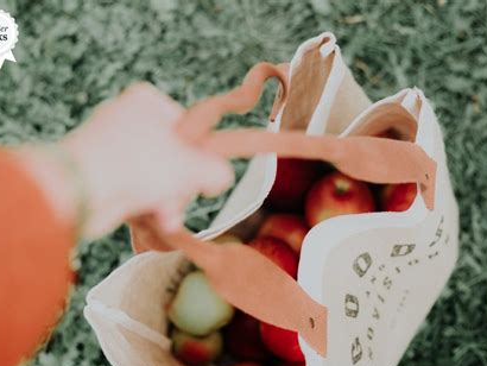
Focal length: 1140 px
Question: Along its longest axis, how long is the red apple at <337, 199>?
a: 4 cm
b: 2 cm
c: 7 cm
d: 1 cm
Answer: c

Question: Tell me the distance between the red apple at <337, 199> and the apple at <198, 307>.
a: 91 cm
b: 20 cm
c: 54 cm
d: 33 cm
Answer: b

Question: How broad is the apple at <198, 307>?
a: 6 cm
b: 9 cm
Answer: a

